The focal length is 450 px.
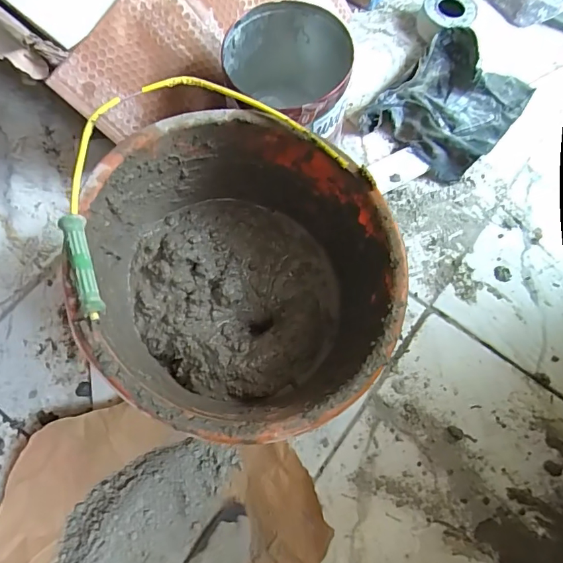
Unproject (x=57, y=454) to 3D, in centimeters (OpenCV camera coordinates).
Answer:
(-23.0, 17.7, 46.4)

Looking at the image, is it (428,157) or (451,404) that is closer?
(451,404)

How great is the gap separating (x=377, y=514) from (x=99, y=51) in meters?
0.59

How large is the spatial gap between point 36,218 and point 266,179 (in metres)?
0.33

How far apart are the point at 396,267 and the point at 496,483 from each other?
30.7 cm

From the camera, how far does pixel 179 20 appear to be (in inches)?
21.60

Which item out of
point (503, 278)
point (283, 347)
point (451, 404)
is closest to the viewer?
point (283, 347)

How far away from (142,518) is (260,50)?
1.833 ft

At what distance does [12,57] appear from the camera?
1.644 feet

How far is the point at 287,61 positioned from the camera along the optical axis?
0.59 metres

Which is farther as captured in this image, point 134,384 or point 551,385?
point 551,385

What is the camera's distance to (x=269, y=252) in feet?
1.60

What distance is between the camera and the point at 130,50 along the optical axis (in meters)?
0.53

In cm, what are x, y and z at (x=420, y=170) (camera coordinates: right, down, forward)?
(19.2, -15.3, 62.2)

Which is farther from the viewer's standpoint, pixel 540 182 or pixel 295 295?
pixel 540 182

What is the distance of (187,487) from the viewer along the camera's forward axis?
0.47m

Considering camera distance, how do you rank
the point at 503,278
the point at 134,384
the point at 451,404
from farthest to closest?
the point at 503,278
the point at 451,404
the point at 134,384

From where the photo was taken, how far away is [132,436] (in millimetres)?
475

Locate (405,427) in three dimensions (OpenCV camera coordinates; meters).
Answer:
(0.144, 0.169, 0.523)

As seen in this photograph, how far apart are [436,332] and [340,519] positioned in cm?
24.5

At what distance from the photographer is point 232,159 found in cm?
45.0

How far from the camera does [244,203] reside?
50.2cm

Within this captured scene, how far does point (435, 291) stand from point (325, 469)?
0.26 metres
